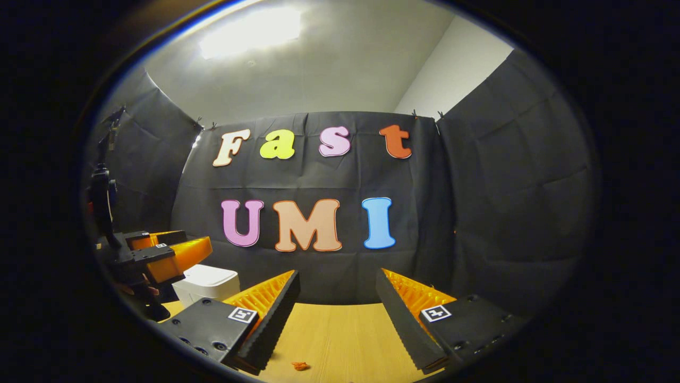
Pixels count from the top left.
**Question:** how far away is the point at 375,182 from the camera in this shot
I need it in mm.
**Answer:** Roughly 891 millimeters from the viewpoint.

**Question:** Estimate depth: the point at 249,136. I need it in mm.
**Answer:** It's about 1062 millimeters away.

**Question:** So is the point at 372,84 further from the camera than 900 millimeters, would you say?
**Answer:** Yes

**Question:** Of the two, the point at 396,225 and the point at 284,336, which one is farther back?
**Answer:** The point at 396,225 is more distant.

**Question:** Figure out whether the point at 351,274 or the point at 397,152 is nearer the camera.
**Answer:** The point at 351,274 is closest.

